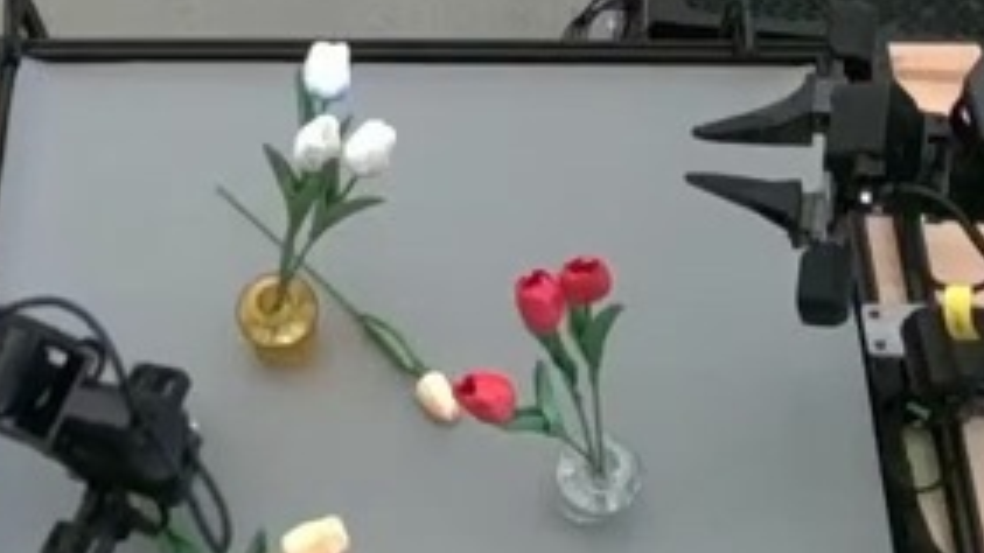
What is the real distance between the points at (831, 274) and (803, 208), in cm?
4.8
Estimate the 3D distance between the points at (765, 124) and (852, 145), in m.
0.09
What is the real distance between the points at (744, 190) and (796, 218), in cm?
3.5
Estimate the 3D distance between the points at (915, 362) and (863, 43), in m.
0.39
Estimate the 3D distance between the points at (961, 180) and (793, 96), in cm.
10.3
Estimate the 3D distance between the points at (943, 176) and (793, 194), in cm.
7.8
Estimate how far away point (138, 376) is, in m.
0.95
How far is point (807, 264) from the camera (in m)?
0.62
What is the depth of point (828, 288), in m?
0.61
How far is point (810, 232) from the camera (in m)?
0.64
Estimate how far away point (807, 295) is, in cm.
61.5
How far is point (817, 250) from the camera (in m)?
0.62
